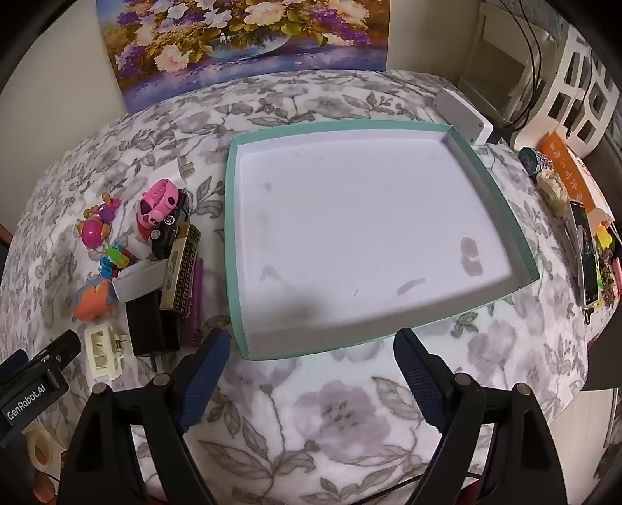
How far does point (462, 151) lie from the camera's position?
0.794 ft

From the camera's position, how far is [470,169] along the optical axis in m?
0.238

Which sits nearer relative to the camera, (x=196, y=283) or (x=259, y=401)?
(x=259, y=401)

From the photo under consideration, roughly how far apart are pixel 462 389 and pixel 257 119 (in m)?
0.363

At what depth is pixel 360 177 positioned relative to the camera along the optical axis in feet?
0.774

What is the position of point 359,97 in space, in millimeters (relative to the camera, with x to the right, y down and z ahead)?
(78, -270, 306)

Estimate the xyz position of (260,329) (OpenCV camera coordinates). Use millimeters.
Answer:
(-39, 49, 181)

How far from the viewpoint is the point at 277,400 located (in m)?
0.161

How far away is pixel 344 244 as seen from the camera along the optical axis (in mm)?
207

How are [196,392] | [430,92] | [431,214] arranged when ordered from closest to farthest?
[196,392] < [431,214] < [430,92]

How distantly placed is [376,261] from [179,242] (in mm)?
172

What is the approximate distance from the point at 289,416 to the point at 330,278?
116mm

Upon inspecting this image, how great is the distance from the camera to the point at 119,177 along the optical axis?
26.6cm

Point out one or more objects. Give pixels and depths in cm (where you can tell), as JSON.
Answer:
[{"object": "teal-rimmed white tray", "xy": [233, 241], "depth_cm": 19.2}, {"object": "phone", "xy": [587, 253]}, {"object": "flower painting", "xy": [241, 43]}]

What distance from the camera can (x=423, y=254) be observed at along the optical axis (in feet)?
0.662

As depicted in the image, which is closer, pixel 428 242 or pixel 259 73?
pixel 428 242

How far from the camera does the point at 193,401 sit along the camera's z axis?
0.067 m

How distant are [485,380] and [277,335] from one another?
193 mm
